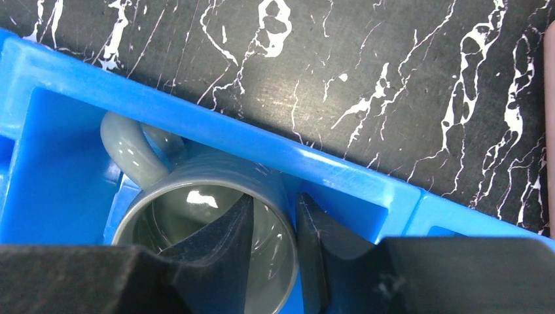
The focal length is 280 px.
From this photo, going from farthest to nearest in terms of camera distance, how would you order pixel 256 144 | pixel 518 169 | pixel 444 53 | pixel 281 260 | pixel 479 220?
pixel 518 169, pixel 444 53, pixel 281 260, pixel 479 220, pixel 256 144

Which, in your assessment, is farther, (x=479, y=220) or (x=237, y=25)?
(x=237, y=25)

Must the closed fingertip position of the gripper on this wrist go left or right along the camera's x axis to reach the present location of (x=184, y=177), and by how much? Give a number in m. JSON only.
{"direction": "left", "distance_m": 0.032}

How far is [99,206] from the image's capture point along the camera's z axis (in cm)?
17.9

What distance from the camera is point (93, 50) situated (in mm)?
185

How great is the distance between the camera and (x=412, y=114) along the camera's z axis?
0.225 metres

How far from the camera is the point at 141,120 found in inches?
3.69

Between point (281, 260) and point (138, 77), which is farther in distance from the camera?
point (138, 77)

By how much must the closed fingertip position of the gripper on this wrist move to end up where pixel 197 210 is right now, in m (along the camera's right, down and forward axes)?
(-0.040, 0.012, 0.019)

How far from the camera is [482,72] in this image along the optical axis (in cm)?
22.6

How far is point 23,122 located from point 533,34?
0.328m

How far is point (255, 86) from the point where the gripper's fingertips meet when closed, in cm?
8.9

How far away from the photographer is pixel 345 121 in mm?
219

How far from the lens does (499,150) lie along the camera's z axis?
0.244m

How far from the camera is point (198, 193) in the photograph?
163mm

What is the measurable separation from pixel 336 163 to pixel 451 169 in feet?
0.608

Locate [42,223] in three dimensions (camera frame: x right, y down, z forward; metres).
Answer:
(-0.099, 0.027, 0.118)

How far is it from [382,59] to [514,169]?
0.530ft

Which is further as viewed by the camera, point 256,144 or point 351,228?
point 351,228

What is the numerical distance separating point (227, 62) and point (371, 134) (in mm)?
122

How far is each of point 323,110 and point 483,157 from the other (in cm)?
15.0

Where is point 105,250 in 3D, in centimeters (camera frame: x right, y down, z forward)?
(-2.1, 1.1, 3.4)

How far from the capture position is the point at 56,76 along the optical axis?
87mm

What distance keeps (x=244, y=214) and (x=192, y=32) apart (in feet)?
0.463

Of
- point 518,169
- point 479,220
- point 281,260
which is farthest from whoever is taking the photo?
point 518,169

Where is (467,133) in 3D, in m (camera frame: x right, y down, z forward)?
(0.159, -0.022, 0.236)

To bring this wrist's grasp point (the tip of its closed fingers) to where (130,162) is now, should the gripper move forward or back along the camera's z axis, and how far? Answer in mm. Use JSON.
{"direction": "back", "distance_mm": 30}
